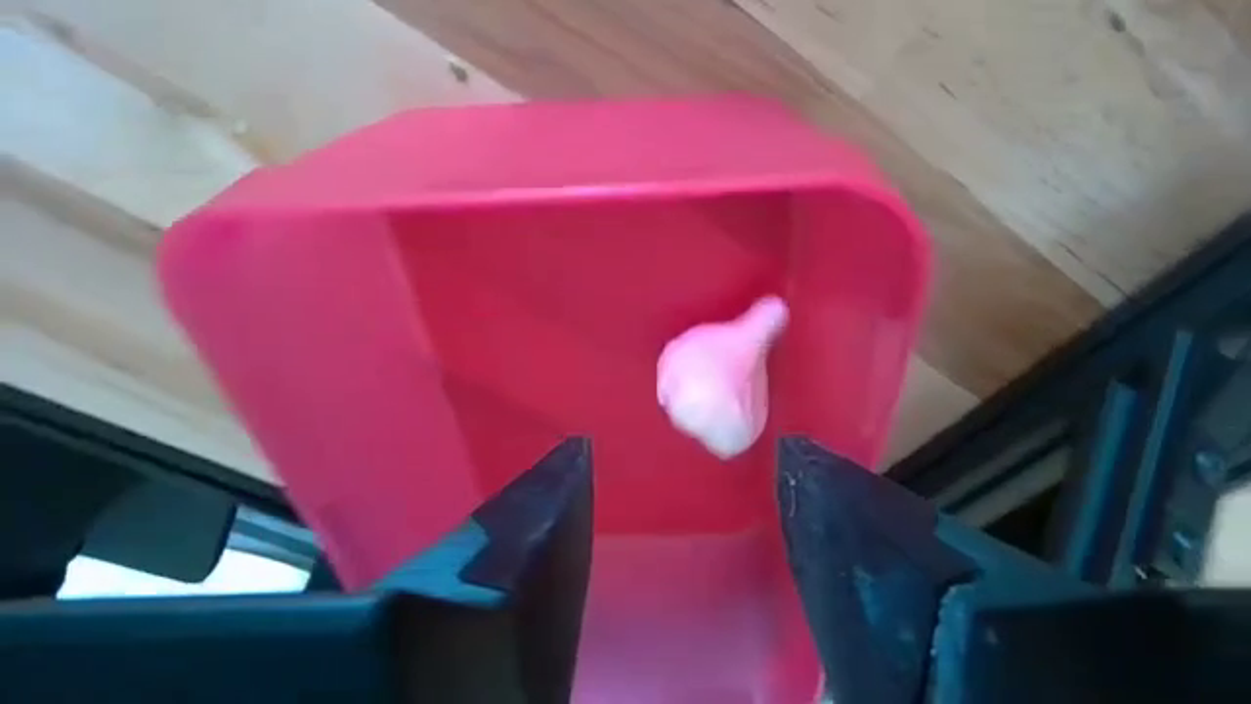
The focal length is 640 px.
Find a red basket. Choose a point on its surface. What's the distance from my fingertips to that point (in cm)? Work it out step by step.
Where the fingertips would meet: at (699, 461), depth ≈ 10.9 cm
Red basket: at (436, 284), depth ≈ 18.1 cm
Ahead = object depth − fingertip depth = 18.1 − 10.9 = 7.2 cm
Right of the fingertips ≈ -6.8 cm
Down from the fingertips ≈ -3.8 cm
Straight-line distance = √(ahead² + right² + down²) = √(7.2² + (-6.8)² + (-3.8)²) = 10.6 cm
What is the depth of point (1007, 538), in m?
0.22
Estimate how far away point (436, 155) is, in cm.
11.3
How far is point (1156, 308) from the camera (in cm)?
17.0
